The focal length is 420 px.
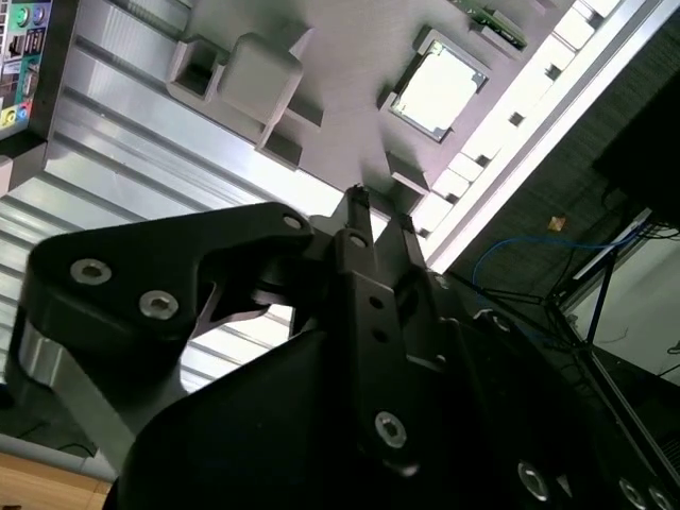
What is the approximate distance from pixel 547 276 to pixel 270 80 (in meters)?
1.38

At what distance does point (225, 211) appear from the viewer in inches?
4.11

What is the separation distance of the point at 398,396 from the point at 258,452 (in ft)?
0.09

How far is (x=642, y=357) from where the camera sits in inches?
54.84

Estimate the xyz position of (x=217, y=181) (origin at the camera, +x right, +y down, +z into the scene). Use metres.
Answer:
(-0.102, -0.061, 0.353)

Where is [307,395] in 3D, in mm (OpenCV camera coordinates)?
(-5, 25, 73)

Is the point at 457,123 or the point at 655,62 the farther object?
the point at 655,62

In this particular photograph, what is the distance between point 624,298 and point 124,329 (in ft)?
4.88

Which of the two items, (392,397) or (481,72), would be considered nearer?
(392,397)

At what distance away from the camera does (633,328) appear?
1.32 meters

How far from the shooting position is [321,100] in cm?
31.1

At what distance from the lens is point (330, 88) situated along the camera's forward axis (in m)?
0.31

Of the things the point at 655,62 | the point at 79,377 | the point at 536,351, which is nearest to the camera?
the point at 79,377

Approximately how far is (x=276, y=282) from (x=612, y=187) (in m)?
1.32

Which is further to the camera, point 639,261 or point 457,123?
point 639,261

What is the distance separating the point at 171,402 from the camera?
0.229 feet

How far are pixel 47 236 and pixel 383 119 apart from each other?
31.8 cm

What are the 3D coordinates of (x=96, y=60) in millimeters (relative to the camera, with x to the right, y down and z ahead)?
(-176, -140, 302)

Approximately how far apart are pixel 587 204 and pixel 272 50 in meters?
1.27

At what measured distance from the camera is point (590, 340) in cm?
109.1

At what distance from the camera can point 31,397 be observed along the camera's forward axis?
0.250 ft

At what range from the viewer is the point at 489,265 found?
1.33 meters

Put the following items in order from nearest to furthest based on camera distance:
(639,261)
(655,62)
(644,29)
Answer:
(644,29) < (655,62) < (639,261)
